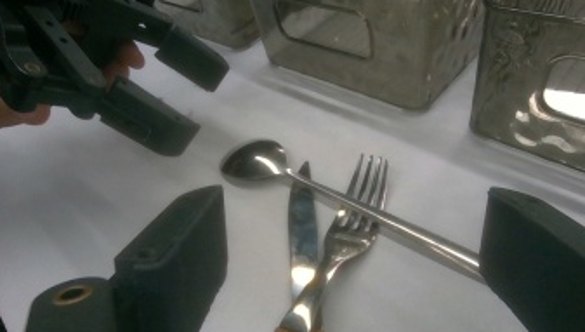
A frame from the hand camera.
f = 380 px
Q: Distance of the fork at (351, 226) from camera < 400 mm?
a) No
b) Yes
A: b
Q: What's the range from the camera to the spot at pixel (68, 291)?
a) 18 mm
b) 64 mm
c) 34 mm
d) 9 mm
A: b
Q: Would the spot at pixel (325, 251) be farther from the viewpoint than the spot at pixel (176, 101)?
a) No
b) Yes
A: a
